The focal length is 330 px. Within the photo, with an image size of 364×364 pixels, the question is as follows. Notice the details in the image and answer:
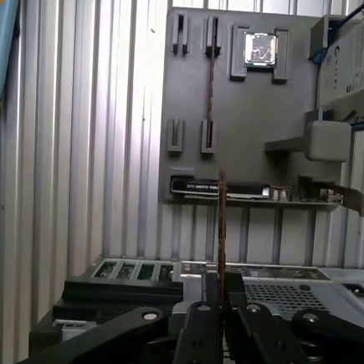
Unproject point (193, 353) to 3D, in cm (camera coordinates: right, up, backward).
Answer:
(0.3, -4.4, -8.3)

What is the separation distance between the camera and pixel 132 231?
378 mm

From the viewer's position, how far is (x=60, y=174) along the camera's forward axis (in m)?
0.37

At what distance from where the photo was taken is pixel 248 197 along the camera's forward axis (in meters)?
0.30

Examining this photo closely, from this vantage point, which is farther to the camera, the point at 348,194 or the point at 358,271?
the point at 358,271

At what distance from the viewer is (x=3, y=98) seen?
369 mm

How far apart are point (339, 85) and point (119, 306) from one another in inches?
10.91

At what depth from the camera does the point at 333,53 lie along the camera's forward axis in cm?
32.5

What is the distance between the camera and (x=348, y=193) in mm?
281

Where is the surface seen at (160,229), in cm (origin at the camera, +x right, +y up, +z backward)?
(-2.4, -5.4, -37.8)

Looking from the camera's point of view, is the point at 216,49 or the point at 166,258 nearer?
the point at 216,49

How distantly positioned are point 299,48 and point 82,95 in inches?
9.71

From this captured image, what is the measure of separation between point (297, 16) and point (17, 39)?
12.14 inches

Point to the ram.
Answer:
[223, 225]

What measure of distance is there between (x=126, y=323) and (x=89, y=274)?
0.764 feet

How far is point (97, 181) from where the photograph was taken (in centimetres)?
37.5

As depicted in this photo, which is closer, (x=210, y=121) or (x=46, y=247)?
(x=210, y=121)

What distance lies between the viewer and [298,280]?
1.069ft
